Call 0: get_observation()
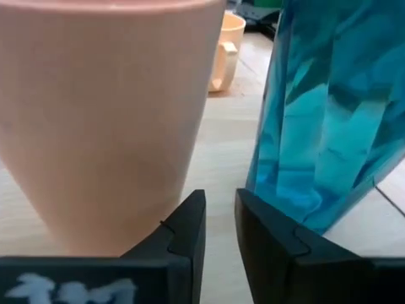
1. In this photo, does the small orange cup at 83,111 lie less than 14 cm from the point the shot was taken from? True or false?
True.
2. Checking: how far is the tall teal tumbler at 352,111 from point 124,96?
Close to 9.1 cm.
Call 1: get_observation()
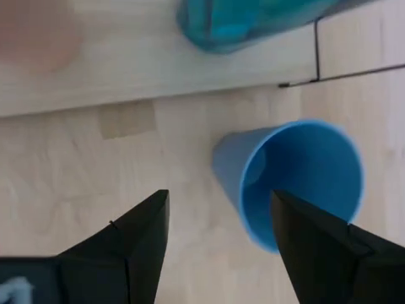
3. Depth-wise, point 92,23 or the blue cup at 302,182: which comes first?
Point 92,23 is closer to the camera.
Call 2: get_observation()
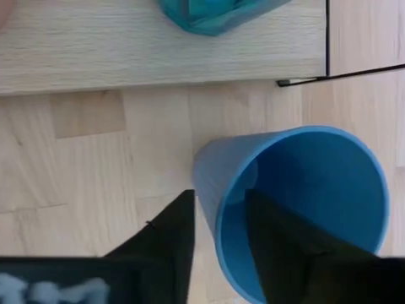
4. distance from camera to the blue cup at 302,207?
The depth is 16.6 cm.
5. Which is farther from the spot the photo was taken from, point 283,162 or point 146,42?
That's point 283,162.
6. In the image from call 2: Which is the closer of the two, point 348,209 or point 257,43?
Looks like point 348,209.
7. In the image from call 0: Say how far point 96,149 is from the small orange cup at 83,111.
Straight line: 1.3 cm.
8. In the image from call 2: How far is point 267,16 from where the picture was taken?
Looks like 16.3 cm.
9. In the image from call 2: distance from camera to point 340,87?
It's 23.2 cm away.
